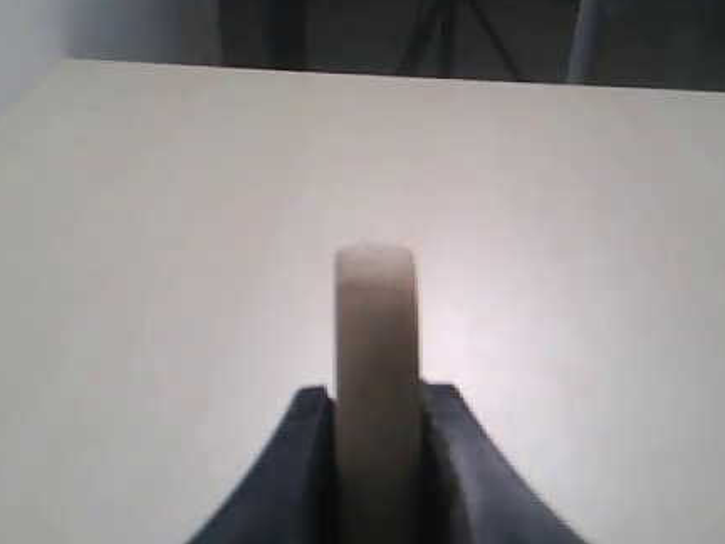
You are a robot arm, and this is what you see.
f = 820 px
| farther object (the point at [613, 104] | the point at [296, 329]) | The point at [613, 104]. |
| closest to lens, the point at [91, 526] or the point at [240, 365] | The point at [91, 526]. |
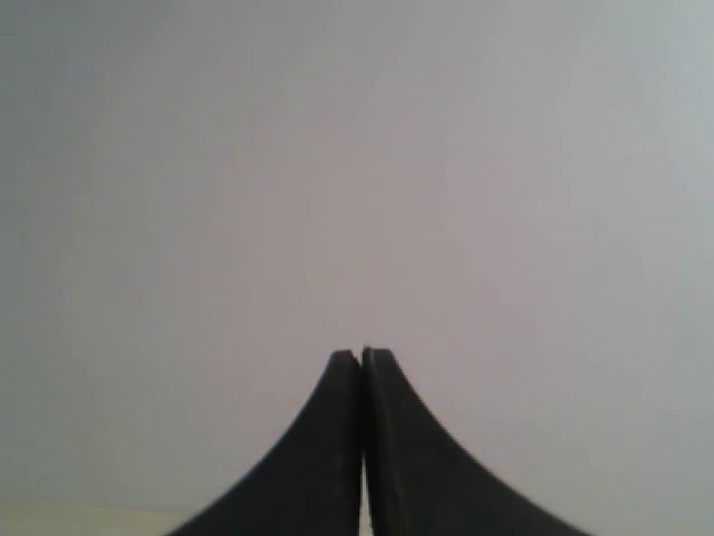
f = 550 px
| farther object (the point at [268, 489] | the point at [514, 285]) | The point at [514, 285]. |
